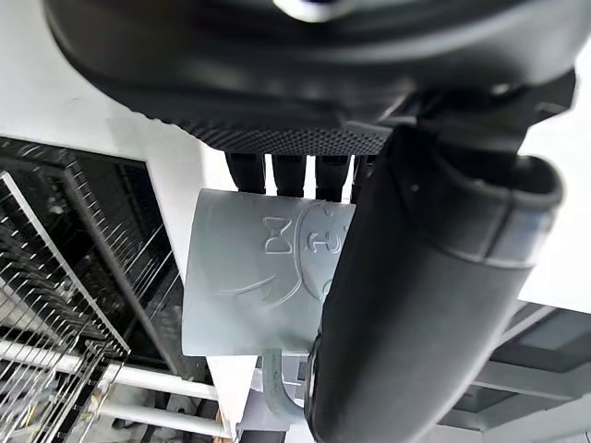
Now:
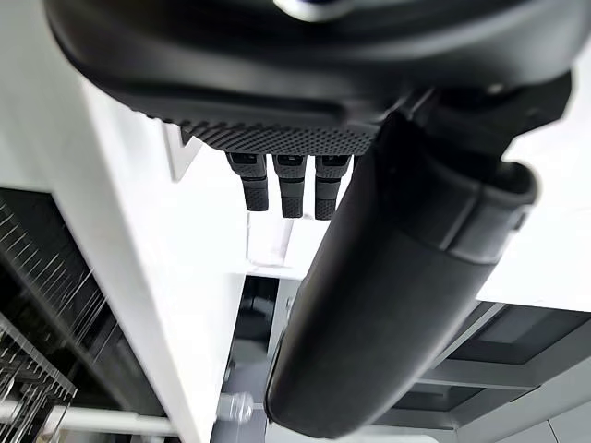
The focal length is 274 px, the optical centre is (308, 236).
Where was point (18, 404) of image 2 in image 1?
[81, 357]
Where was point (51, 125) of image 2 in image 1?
hidden
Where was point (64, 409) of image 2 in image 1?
[118, 366]
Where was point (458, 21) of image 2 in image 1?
on the gripper
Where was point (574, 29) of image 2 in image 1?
on the gripper
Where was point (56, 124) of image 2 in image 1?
hidden
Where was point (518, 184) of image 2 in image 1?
on the gripper
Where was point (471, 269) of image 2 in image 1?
on the gripper
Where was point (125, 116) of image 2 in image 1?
hidden
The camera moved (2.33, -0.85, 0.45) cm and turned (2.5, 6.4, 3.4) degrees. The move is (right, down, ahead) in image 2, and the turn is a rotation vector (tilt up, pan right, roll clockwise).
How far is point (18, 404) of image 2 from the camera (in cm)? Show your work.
In image 1: (81, 357)
Lens distortion: too large to triangulate
Depth by eye ~ 47.8 cm
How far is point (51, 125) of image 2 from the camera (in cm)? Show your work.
In image 1: hidden, so can't triangulate
Depth by eye ~ 14.9 cm
